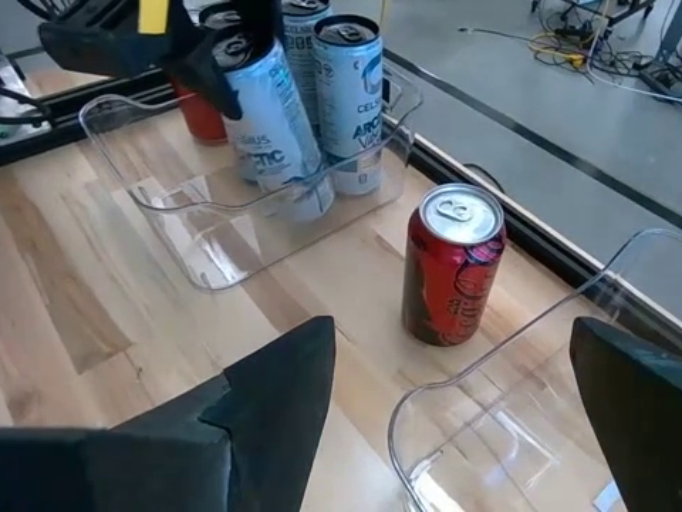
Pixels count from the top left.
To shift the view from the red can seen at (455, 228) toward the silver can seen at (272, 140), should the camera pan left or right?
left
From the camera's view, to catch the silver can seen at (272, 140) before it topples sideways into the red can seen at (455, 228), put the support on its right or left side?
right
